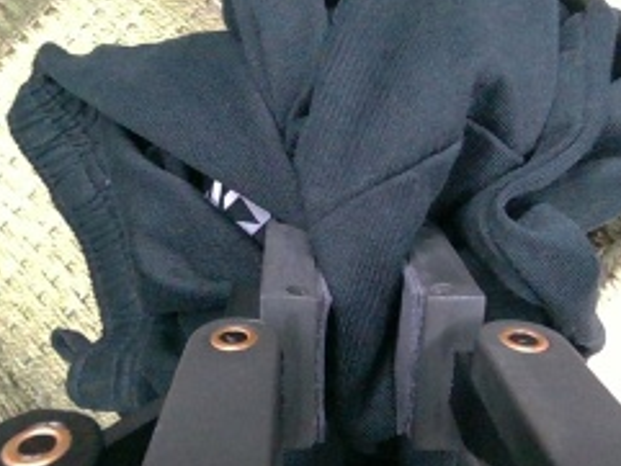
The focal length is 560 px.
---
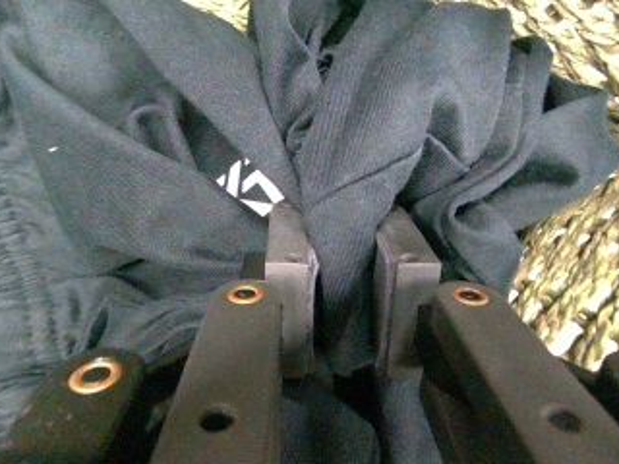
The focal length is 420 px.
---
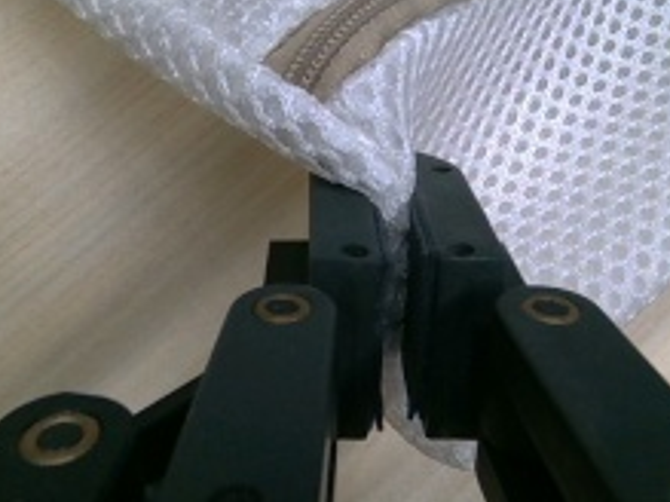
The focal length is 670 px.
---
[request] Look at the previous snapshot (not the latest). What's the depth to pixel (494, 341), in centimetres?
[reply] 6.2 centimeters.
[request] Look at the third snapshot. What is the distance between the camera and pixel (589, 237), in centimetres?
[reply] 11.9 centimeters.
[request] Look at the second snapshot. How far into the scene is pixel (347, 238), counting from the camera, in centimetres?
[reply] 8.8 centimeters.
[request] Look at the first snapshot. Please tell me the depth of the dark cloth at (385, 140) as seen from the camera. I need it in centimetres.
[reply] 9.2 centimeters.
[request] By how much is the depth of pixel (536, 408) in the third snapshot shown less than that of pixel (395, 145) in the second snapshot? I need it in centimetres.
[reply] 2.3 centimeters.
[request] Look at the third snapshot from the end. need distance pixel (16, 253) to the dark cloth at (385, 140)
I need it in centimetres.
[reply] 31.2 centimeters.
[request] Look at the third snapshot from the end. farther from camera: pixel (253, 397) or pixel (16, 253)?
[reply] Pixel (16, 253).
